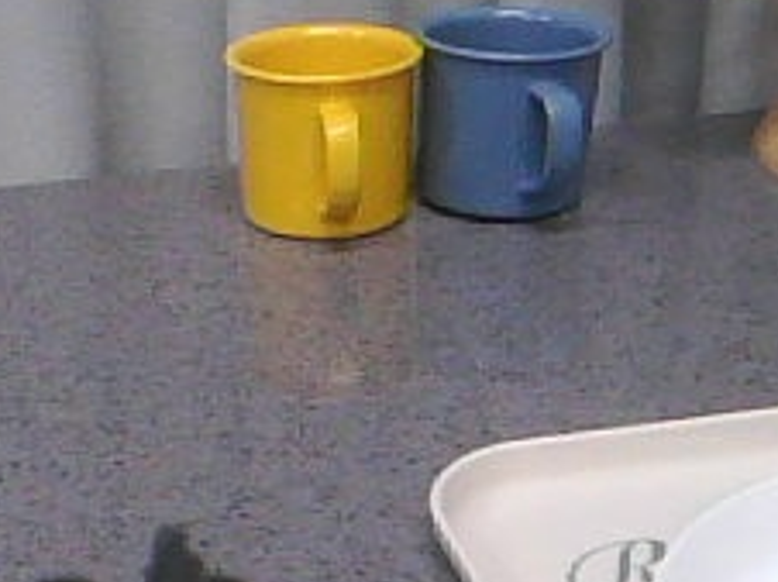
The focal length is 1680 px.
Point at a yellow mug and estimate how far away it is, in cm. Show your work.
Position in the image: (325, 87)
Edge pixels: (242, 129), (411, 129)
Size in pixels = 411 - 242 = 169 px
Actual size ≈ 6.5 cm
Depth = focal length * actual size / size in pixels = 1680 * 6.5 / 169 = 64.6 cm
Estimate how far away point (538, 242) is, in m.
0.647
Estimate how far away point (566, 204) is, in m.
0.672
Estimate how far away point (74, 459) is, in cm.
50.9
